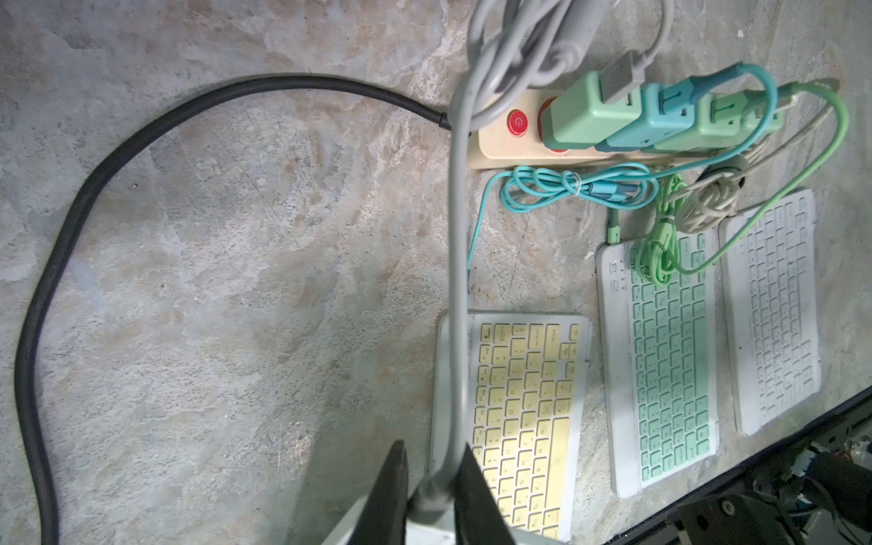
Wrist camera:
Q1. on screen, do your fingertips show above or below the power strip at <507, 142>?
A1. below

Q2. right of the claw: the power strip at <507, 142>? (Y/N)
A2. Y

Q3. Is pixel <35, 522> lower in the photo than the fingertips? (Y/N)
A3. Y

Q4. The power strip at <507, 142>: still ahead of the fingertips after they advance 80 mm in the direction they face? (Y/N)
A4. Y

